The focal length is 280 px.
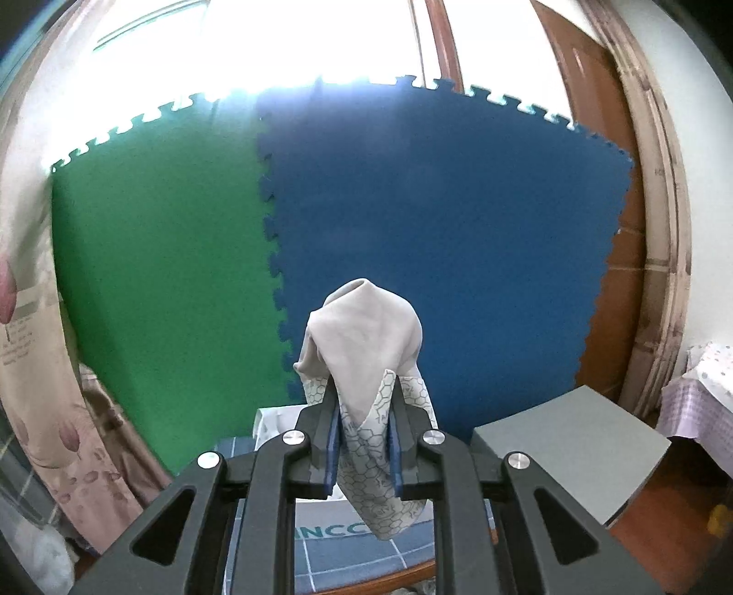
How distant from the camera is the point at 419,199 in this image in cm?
50.5

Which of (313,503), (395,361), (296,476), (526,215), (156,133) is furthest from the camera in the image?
(526,215)

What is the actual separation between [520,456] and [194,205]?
1.944 feet

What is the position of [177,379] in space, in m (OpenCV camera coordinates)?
(-0.445, 0.164, 0.554)

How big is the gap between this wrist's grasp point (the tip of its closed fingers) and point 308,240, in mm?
427

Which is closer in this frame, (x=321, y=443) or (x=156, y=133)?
(x=321, y=443)

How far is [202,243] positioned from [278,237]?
6.25 inches

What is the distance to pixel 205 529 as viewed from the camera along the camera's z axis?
0.136 feet

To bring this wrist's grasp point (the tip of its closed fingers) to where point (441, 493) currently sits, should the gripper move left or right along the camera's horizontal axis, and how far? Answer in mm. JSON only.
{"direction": "right", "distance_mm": 19}

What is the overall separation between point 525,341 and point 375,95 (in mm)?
687

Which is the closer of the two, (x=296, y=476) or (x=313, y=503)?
(x=296, y=476)

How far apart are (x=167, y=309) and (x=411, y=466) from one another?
62.6cm

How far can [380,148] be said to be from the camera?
0.452 m

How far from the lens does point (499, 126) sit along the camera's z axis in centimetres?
45.4

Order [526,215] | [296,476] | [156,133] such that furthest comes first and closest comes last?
[526,215]
[156,133]
[296,476]

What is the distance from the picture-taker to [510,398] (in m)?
0.737

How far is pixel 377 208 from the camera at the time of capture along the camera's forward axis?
501mm

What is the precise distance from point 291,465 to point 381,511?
6.2 centimetres

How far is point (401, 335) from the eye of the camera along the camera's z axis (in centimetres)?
11.5

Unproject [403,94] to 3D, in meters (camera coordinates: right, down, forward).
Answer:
(0.073, -0.402, 0.409)

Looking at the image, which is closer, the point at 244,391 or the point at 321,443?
the point at 321,443

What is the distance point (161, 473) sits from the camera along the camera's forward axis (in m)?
0.520

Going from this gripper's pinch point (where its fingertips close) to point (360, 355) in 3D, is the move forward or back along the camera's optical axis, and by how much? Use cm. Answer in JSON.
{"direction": "back", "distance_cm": 2.1}

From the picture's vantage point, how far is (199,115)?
0.382 m

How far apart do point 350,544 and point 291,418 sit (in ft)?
0.855

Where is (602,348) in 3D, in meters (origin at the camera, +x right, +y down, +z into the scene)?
(0.923, 0.144, 0.800)

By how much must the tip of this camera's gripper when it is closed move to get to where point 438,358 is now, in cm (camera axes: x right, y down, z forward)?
(17.4, 7.6, 51.3)
